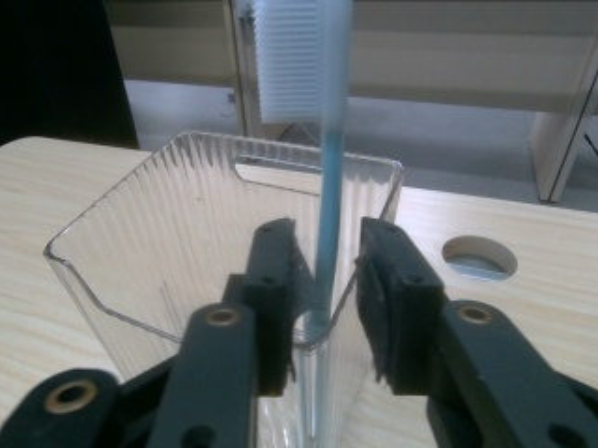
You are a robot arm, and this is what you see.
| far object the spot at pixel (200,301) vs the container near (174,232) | spot at pixel (200,301) |
